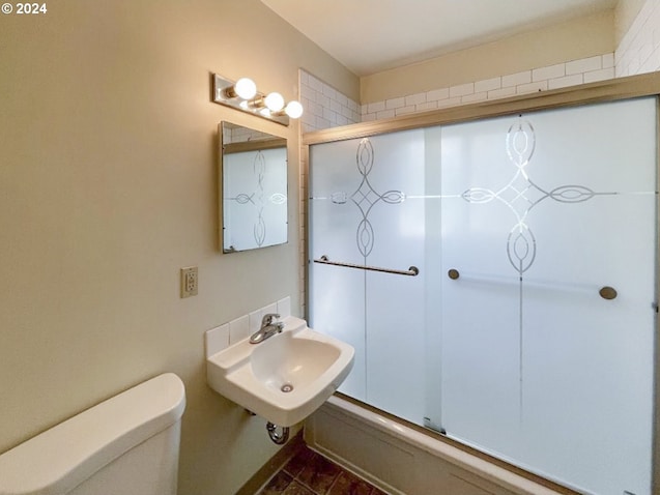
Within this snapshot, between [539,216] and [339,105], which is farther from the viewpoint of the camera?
[339,105]

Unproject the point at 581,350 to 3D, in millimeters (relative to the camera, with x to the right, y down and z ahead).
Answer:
(992, 406, 1159)

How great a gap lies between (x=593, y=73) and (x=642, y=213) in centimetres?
104

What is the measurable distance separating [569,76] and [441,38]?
74 centimetres

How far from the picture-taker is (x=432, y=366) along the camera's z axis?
150cm

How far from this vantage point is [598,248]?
3.65ft

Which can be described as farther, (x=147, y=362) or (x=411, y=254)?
(x=411, y=254)

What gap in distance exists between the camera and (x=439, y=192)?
1.43 metres

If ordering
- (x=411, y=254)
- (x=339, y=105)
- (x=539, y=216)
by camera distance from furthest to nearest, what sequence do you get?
(x=339, y=105) → (x=411, y=254) → (x=539, y=216)

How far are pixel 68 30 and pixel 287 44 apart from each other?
105 centimetres

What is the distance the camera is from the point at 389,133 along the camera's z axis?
1536 mm

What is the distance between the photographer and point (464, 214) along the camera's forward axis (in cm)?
138

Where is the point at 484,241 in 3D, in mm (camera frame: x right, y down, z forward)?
(703, -26, 1339)

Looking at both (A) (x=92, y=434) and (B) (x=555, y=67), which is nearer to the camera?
(A) (x=92, y=434)

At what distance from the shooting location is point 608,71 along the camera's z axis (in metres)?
1.56

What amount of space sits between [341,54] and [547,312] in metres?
1.89

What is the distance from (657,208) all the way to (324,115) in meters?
1.64

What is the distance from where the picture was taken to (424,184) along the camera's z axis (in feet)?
4.82

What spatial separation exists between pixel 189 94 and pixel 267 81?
491 millimetres

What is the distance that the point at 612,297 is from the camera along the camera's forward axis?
1.09 metres

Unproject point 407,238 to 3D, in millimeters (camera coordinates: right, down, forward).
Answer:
(406, -46, 1534)

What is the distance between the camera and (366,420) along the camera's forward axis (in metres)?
1.53

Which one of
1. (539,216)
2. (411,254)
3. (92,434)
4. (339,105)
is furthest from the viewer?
(339,105)
